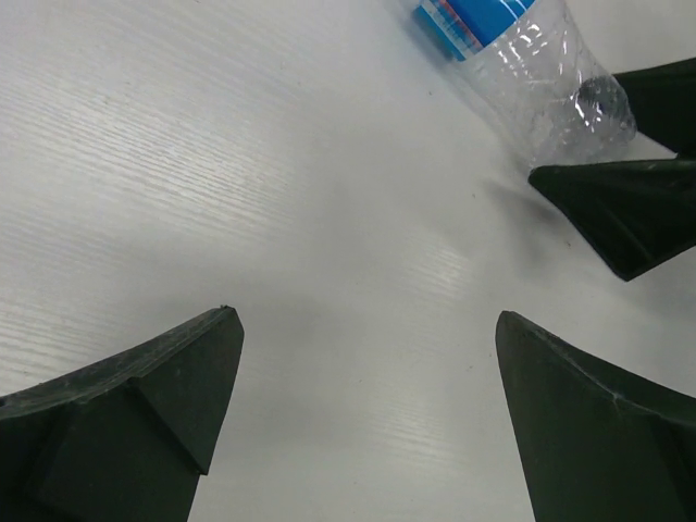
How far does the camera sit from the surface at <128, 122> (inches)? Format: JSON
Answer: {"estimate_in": 9.0}
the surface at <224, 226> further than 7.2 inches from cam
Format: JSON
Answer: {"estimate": true}
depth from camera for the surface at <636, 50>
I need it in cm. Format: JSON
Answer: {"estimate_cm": 34.9}
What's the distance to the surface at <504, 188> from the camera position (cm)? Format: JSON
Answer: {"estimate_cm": 31.1}
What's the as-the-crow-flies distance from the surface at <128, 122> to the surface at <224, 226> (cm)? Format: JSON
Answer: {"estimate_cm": 6.4}
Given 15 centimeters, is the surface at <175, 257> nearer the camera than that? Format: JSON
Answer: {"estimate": false}
